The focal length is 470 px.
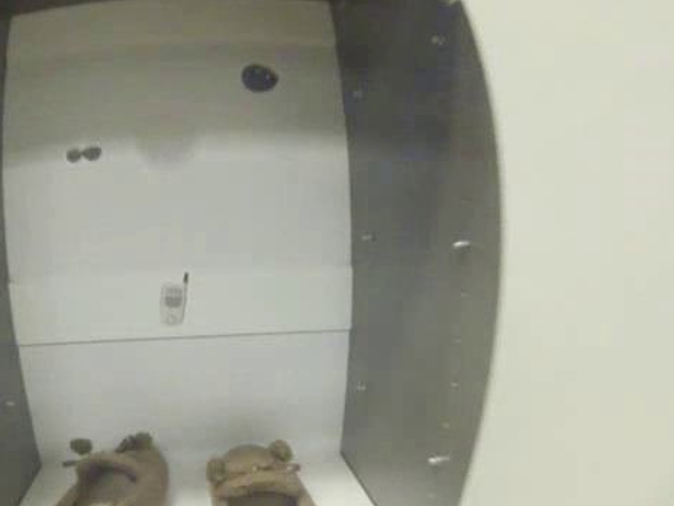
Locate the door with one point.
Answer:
[655, 315]

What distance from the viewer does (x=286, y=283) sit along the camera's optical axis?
1.565 feet

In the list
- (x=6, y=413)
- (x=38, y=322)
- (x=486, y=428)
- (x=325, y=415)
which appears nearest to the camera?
(x=486, y=428)

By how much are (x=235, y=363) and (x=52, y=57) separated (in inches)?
17.01

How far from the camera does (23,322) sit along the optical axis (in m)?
0.393

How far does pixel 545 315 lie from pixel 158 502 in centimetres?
33.8

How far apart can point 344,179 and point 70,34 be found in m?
0.350

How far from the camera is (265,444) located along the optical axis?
474 mm

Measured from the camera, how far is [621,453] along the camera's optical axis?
0.144 m

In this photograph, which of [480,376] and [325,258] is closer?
[480,376]

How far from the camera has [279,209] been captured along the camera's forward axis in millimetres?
478

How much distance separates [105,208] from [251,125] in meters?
0.175

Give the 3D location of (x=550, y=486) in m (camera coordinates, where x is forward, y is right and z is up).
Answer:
(0.175, 0.104, -0.107)

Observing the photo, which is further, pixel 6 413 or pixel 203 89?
pixel 203 89

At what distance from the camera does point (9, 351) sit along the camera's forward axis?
369mm

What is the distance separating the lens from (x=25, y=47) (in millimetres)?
395

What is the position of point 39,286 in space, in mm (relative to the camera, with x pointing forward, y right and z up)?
(401, -287, -24)

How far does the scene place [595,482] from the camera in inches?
5.97
